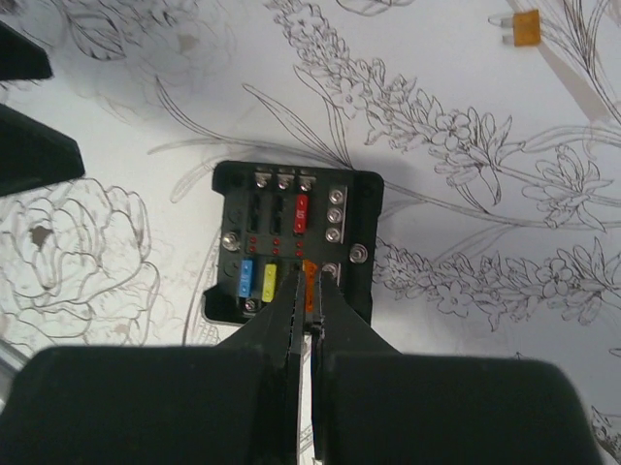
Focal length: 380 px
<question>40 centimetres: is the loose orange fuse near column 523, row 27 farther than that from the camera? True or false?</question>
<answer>false</answer>
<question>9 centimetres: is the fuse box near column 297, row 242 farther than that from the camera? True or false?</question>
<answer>true</answer>
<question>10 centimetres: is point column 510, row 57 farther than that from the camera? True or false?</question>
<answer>true</answer>
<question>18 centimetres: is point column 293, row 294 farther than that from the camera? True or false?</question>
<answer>false</answer>
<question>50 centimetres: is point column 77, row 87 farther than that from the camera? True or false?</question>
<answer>false</answer>
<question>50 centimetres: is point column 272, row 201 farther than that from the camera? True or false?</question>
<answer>false</answer>
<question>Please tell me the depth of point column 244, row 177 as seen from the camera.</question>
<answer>approximately 20.8 centimetres</answer>
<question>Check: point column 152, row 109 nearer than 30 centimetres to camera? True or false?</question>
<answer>true</answer>
